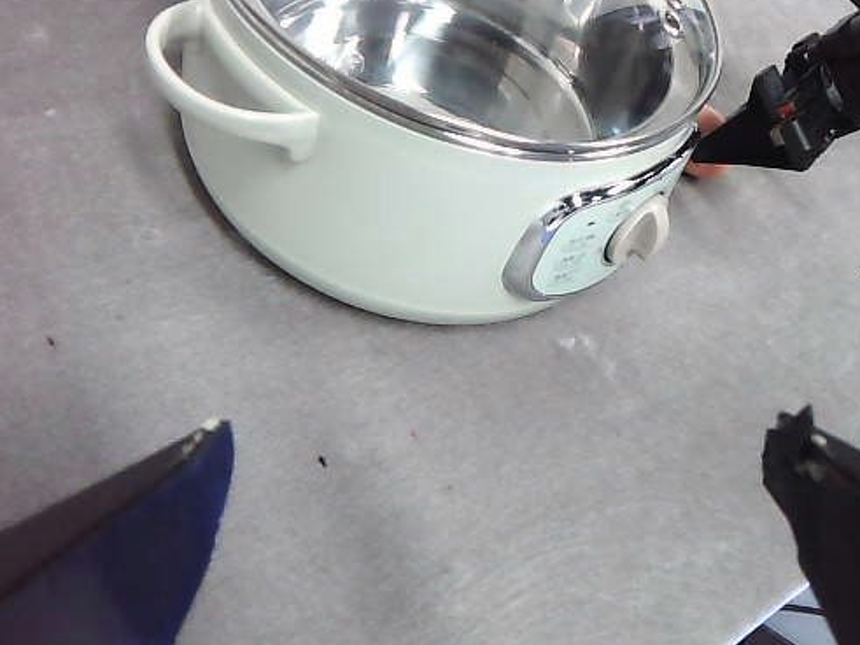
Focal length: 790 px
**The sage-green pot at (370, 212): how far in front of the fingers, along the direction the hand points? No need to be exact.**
19 centimeters ahead.

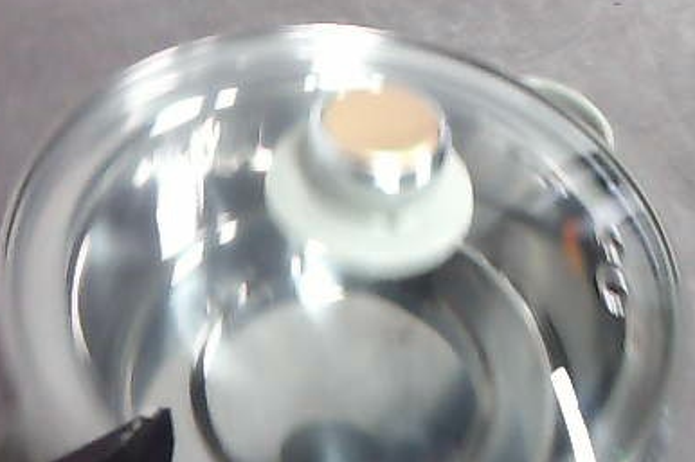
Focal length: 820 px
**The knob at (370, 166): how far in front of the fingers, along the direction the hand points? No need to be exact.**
13 centimeters ahead.

